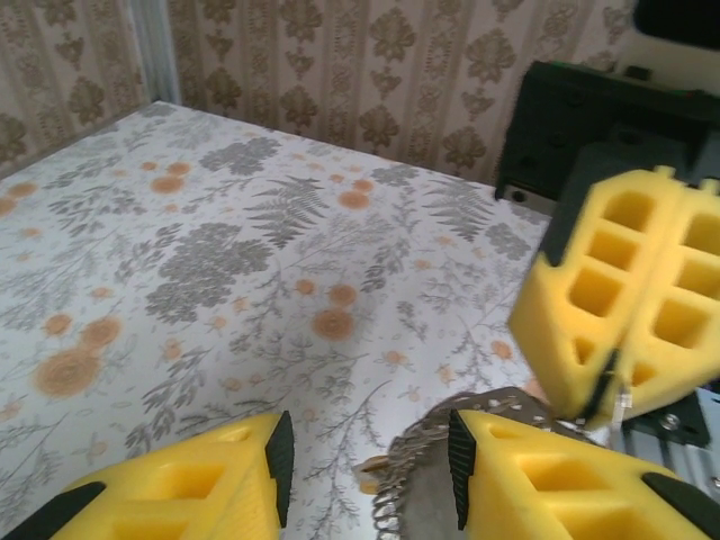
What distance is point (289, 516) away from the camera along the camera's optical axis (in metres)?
0.288

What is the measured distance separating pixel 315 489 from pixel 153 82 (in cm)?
73.7

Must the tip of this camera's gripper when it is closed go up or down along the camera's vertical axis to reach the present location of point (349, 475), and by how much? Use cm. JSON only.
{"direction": "down", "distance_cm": 11.3}

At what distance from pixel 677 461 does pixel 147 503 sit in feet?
1.400

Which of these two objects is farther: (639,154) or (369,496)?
(369,496)

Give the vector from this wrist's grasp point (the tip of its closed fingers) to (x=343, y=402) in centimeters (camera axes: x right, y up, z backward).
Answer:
(-1.8, -7.3, -26.3)

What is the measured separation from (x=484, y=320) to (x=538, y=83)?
33.5cm

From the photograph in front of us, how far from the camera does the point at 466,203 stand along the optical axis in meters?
0.608

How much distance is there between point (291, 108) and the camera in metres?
0.738

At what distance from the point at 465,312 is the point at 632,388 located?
0.354 meters

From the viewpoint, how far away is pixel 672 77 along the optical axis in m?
0.141

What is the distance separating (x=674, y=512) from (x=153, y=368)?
1.226 ft

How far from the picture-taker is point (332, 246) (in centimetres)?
50.4

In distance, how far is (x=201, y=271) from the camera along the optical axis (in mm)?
449

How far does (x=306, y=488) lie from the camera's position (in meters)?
0.303

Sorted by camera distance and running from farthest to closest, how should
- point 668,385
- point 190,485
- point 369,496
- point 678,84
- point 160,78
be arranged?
point 160,78 → point 369,496 → point 678,84 → point 668,385 → point 190,485

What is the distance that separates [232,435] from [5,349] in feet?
1.270

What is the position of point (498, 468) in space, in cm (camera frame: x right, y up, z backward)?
(2.1, -3.0, -6.6)

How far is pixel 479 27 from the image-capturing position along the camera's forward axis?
1.895ft

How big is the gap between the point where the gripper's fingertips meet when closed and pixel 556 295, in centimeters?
5.6

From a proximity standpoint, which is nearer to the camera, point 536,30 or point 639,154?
point 639,154

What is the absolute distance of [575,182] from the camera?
119 mm

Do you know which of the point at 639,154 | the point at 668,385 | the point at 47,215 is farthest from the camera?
the point at 47,215

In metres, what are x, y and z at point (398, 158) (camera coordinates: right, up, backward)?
(0.059, 0.189, -0.735)

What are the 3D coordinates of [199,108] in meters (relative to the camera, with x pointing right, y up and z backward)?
(-0.300, 0.296, -0.795)

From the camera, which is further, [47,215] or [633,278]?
[47,215]

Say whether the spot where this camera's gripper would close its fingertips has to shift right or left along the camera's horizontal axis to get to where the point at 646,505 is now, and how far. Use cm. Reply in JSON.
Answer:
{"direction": "right", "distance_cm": 3.5}
